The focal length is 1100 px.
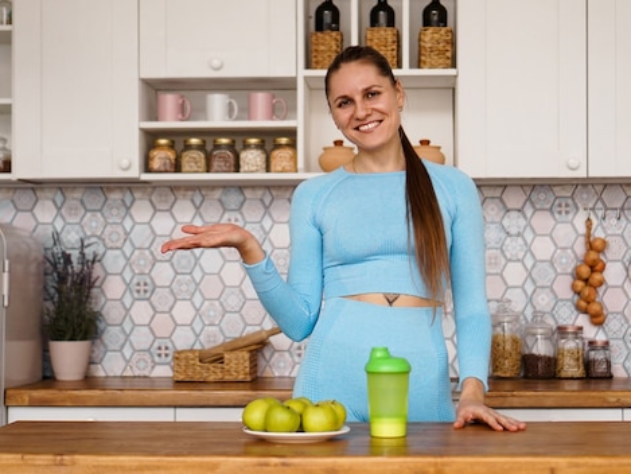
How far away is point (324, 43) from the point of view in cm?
364

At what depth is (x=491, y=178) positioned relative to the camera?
11.7 feet

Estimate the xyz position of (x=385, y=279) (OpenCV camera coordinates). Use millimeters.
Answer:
(147, 89, 2301)

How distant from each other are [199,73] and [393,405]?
2027 mm

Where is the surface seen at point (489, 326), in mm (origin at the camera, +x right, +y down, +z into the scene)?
(358, 185, 2252)

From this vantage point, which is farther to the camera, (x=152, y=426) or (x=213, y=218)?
(x=213, y=218)

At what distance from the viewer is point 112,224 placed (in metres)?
4.02

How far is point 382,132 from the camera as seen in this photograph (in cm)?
230

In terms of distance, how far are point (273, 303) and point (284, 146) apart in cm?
141

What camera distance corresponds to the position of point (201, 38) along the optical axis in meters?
3.63

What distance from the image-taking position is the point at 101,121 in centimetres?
365

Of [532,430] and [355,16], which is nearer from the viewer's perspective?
[532,430]

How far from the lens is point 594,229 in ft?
12.8

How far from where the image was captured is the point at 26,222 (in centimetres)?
404

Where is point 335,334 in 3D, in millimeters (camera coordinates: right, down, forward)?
(43, 205, 2309)

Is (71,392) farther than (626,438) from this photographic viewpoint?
Yes

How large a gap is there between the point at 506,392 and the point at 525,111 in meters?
0.92

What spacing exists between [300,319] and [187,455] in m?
0.73

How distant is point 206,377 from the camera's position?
12.0 feet

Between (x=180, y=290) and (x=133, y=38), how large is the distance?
0.92 meters
